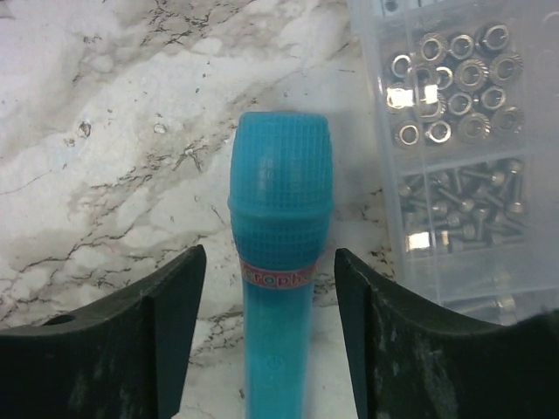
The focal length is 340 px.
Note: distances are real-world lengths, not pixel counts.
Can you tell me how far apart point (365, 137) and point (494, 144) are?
0.055m

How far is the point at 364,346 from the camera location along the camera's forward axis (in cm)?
9.9

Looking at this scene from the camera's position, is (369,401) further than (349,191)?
No

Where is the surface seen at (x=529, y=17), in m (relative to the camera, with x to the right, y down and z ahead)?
(0.099, -0.078, 0.135)

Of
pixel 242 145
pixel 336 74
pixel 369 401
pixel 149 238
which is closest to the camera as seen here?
pixel 369 401

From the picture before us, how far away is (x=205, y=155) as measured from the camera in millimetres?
173

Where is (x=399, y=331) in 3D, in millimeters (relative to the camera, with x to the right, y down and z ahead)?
(24, 25, 70)

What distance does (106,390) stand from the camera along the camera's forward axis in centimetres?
6.9

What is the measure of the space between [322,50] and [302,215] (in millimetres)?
78

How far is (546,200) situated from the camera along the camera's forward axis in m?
0.149

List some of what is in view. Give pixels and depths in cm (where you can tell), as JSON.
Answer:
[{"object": "clear plastic compartment box", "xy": [454, 148]}, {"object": "microphone", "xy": [278, 253], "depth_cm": 13.6}]

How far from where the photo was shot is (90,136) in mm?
178

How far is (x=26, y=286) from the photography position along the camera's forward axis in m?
0.210

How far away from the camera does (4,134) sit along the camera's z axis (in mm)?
184

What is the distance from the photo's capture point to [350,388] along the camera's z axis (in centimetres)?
20.0

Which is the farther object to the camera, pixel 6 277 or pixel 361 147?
pixel 6 277

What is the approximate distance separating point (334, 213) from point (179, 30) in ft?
0.374

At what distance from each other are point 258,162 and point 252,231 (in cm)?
2.7
